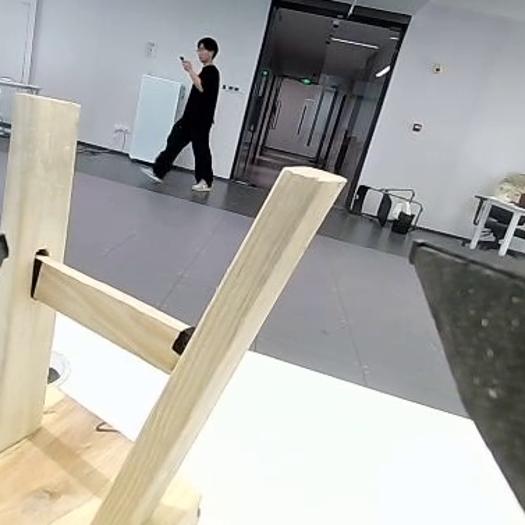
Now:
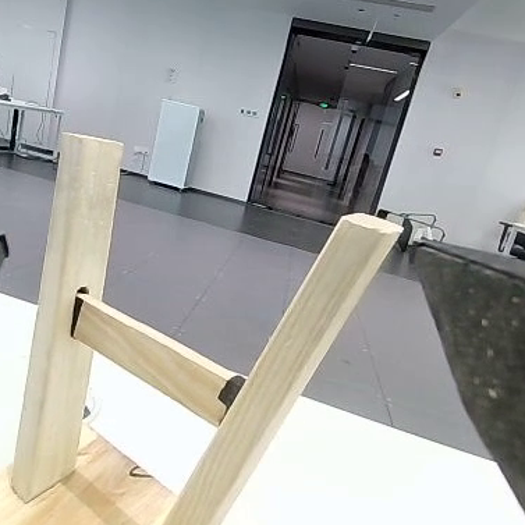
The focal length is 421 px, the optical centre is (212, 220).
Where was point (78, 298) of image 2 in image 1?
[37, 260]
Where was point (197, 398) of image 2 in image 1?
[153, 350]
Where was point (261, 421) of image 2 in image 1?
[208, 365]
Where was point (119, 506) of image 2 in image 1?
[84, 458]
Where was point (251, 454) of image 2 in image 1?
[200, 397]
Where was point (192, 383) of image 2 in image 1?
[148, 336]
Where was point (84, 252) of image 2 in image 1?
[42, 214]
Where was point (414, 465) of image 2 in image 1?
[374, 418]
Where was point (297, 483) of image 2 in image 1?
[261, 436]
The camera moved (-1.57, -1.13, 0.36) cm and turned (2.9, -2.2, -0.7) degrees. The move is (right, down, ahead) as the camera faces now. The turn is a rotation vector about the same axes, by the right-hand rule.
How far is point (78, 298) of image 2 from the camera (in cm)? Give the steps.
Same point in image 1: (37, 260)
Lens distortion: small
Corrected for the turn = (37, 260) rotated by (-2.9, 2.2, 0.7) degrees = (54, 279)
Parallax in x = 54 - 78 = -24 px
Pixels from centre = 54 - 212 = -158 px
Depth = (focal length * move right - pixels from centre * move ahead) / parallax = (421 * (-1.57) - (-158) * 0.36) / (-24) = (-660.97 - (-56.88)) / (-24) = -604.09 / (-24) = 25.2 cm
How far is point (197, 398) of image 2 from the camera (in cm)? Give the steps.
Same point in image 1: (153, 350)
Lens distortion: small
Corrected for the turn = (153, 350) rotated by (-2.9, 2.2, 0.7) degrees = (167, 372)
Parallax in x = 167 - 197 = -30 px
Pixels from centre = 167 - 212 = -45 px
Depth = (focal length * move right - pixels from centre * move ahead) / parallax = (421 * (-1.57) - (-45) * 0.36) / (-30) = (-660.97 - (-16.2)) / (-30) = -644.77 / (-30) = 21.5 cm
